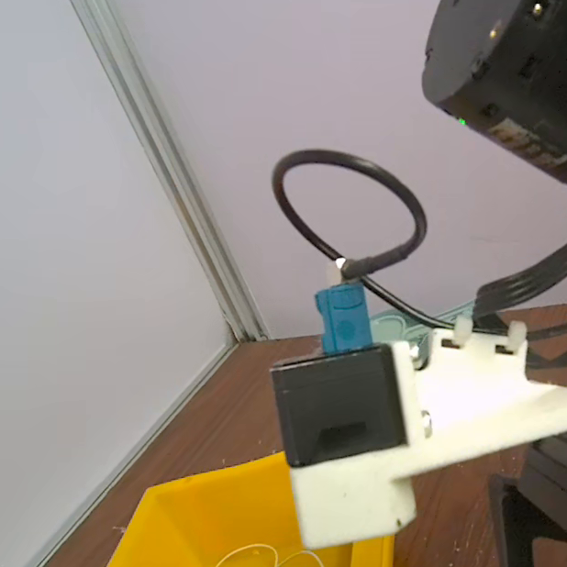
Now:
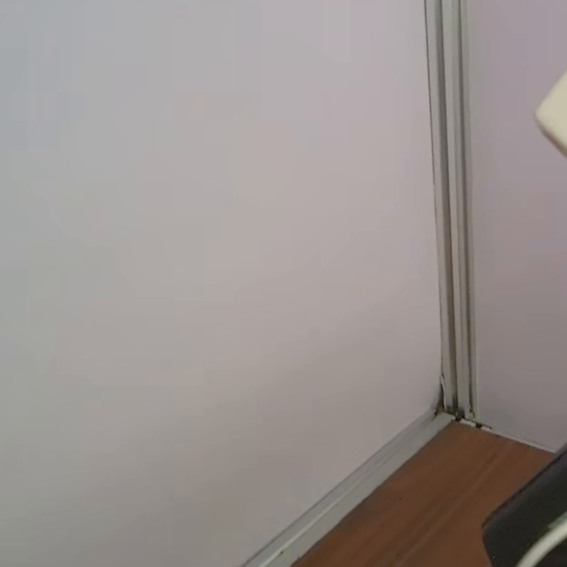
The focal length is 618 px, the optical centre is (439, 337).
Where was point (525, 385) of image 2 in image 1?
[292, 291]
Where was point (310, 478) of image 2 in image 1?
[113, 425]
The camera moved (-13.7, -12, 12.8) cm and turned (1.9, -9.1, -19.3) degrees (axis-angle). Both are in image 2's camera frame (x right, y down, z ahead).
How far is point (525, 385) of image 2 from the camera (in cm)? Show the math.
Same point in image 1: (292, 291)
Lens distortion: small
With the camera's turn undone = (292, 291) rotated by (-1.9, 9.1, 19.3) degrees = (411, 283)
Disparity in x = 411 − 525 = -114 px
Pixels from centre = 411 − 439 = -28 px
Depth = (focal length × move right − pixels from centre × move ahead) / disparity = (618 × (-13.7) − (-28) × 12.8) / (-114) = (-8466.6 − (-358.4)) / (-114) = -8108.2 / (-114) = 71.1 cm
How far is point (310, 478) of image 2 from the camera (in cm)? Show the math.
Same point in image 1: (113, 425)
Lens distortion: small, but non-square pixels can throw off triangulation
Estimated depth ≈ 59.5 cm
